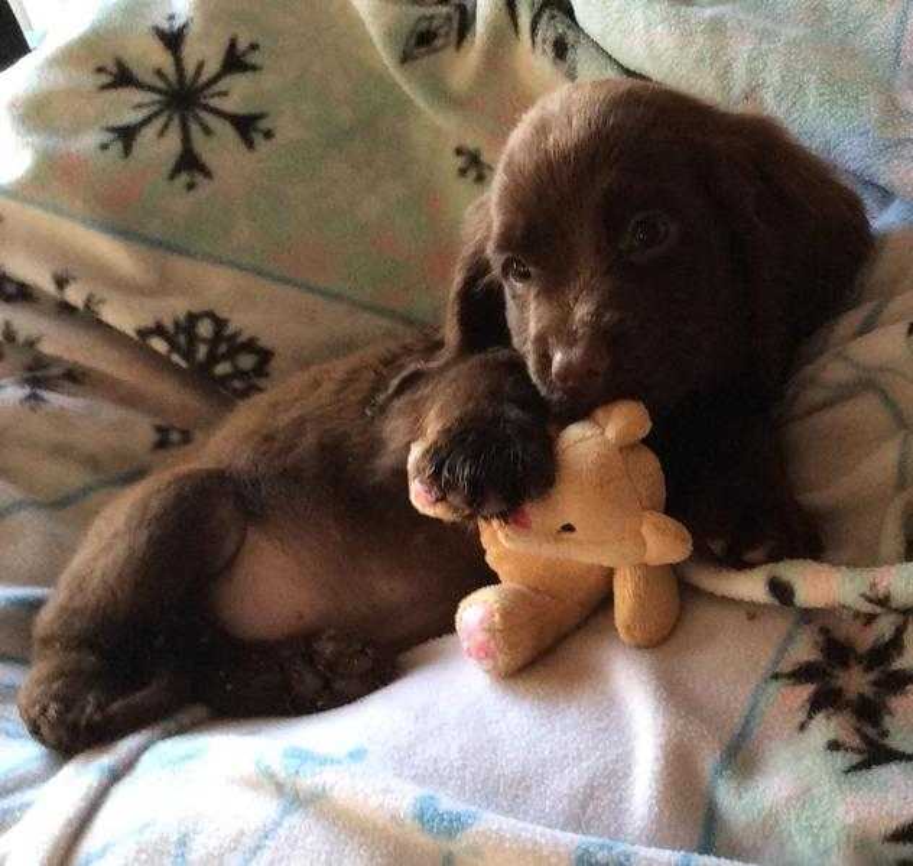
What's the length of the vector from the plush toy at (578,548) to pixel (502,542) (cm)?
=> about 4.0 cm
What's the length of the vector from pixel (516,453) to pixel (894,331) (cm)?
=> about 14.6 cm
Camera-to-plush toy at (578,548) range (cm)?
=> about 63.9 cm
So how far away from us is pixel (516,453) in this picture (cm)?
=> about 65.4 cm
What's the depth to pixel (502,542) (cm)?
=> about 66.9 cm
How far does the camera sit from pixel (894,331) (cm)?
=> about 67.1 cm
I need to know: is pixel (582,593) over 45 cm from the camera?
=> yes
